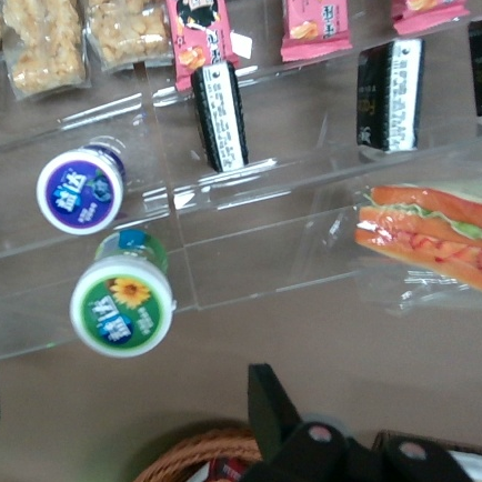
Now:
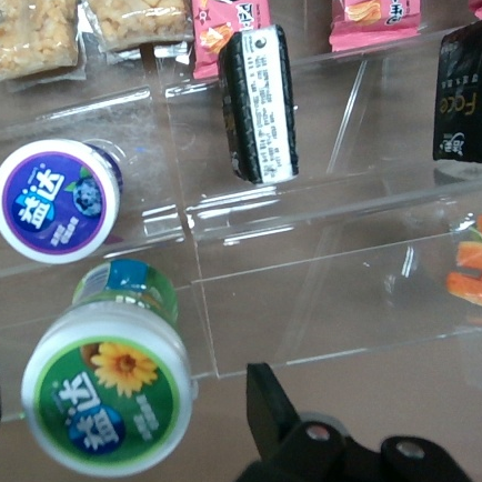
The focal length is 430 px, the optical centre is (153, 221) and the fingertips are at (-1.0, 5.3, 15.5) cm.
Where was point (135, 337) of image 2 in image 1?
[136, 274]
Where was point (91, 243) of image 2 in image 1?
[106, 219]
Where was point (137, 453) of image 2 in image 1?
[141, 342]
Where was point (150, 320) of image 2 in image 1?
[145, 264]
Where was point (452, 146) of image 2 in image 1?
[364, 136]
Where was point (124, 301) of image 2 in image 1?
[130, 255]
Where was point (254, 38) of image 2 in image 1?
[212, 71]
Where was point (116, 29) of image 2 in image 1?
[113, 53]
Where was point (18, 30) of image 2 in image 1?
[38, 57]
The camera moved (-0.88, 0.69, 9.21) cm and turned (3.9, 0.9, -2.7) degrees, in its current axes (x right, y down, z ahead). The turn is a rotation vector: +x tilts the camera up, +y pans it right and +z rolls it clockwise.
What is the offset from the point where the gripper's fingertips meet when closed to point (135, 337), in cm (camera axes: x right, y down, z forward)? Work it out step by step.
In image 1: (136, 274)
Lens distortion: small
Without the rotation = (136, 274) rotated by (-3.9, -0.9, 2.7) degrees = (126, 303)
Disparity in y = 303 - 337 = -34 px
Pixels from centre = 303 - 221 = 82 px
Depth = (focal length * move down - pixels from centre * move ahead) / disparity = (430 * 0.69 - 82 * 9.21) / (-34) = (296.7 - 755.22) / (-34) = -458.52 / (-34) = 13.5 cm
Right of the camera = (x - centre x) * depth / focal length = (135 - 153) * 13.5 / 430 = -0.6 cm
Down from the camera = (y - centre y) * depth / focal length = (337 - 221) * 13.5 / 430 = 3.6 cm
Offset = (right, down, depth) - fingertips = (-0.6, 3.6, 13.5) - (-1.0, 5.3, 15.5) = (0.4, -1.7, -2.0) cm
Would the fingertips close on that exact spot? no
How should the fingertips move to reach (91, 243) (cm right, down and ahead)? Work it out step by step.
In image 1: (106, 219)
Lens distortion: small
Without the rotation = (106, 219) rotated by (-3.9, -0.9, 2.7) degrees = (99, 246)
Disparity in x = 99 - 91 = 8 px, too small to triangulate
Depth ≈ 18.8 cm
Right of the camera = (x - centre x) * depth / focal length = (91 - 153) * 18.8 / 430 = -2.7 cm
Down from the camera = (y - centre y) * depth / focal length = (243 - 221) * 18.8 / 430 = 1.0 cm
Offset = (right, down, depth) - fingertips = (-2.7, 1.0, 18.8) - (-1.0, 5.3, 15.5) = (-1.7, -4.3, 3.3) cm
Would the fingertips close on that exact spot? no
